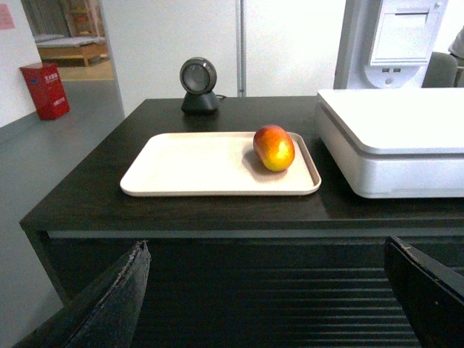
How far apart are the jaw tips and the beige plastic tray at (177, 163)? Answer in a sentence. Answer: The distance separating the beige plastic tray at (177, 163) from the fingertips is 16.9 in.
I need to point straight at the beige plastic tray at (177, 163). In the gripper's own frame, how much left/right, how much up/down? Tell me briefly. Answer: You'd move 4.5 in to the left and 6.5 in down.
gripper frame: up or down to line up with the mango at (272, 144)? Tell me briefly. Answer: It's down.
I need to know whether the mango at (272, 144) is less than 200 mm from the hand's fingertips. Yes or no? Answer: no
